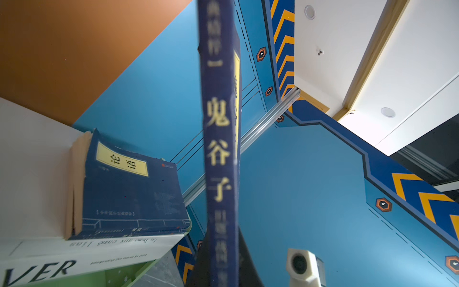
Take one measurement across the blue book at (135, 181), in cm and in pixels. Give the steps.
Physical size ≈ 17.8 cm
Endpoints: (70, 185), (178, 179)
Size in pixels = √((178 − 70)² + (185 − 179)²) = 108 px
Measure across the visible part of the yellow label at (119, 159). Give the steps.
Physical size ≈ 8.6 cm
Endpoints: (97, 150), (147, 172)
Size in pixels = √((147 − 97)² + (172 − 150)²) = 55 px
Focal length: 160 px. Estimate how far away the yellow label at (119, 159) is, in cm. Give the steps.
Distance from the camera = focal length × physical size / size in pixels = 160 × 8.6 / 55 = 25.0 cm
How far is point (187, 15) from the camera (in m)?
0.35
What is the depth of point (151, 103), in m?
0.43
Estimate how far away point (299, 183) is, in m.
0.69
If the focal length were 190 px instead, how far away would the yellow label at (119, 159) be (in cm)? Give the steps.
Distance from the camera = focal length × physical size / size in pixels = 190 × 8.6 / 55 = 29.7 cm
